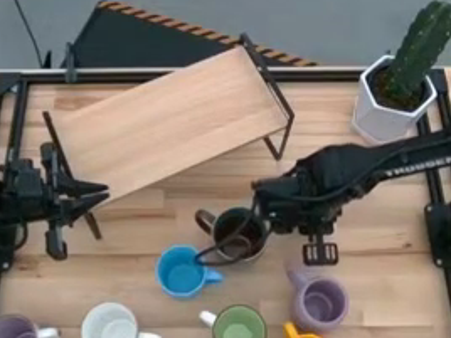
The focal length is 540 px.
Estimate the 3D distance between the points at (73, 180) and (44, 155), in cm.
6.0
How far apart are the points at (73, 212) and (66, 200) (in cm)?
3.5
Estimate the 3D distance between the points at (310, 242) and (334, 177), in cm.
18.8
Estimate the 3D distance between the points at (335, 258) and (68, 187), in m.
0.437
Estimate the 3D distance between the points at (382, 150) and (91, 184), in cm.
43.6
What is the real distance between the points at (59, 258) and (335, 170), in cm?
42.3
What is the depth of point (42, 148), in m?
0.841
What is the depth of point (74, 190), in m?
0.846
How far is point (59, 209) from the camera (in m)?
0.806
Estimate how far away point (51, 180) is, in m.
0.832
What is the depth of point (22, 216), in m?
0.809
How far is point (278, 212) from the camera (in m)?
0.795
